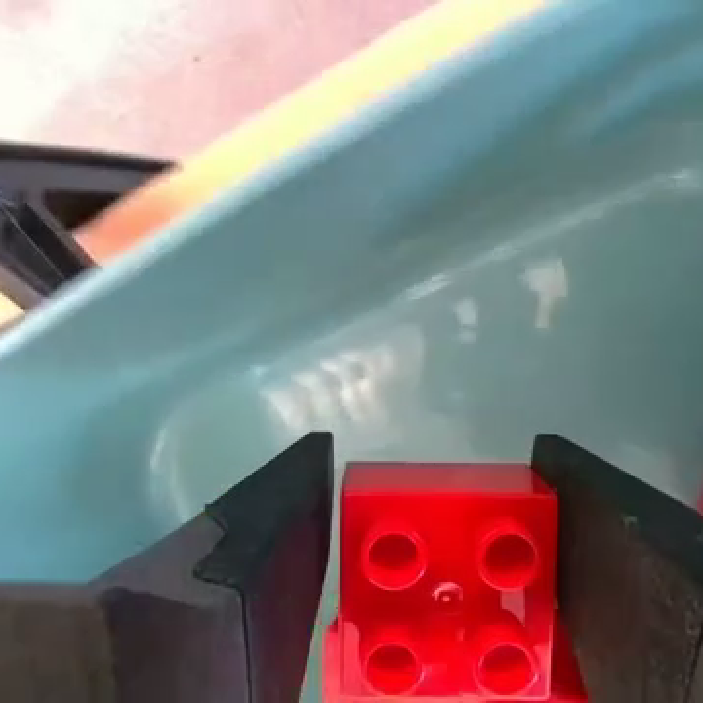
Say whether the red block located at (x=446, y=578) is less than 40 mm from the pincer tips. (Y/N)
Y
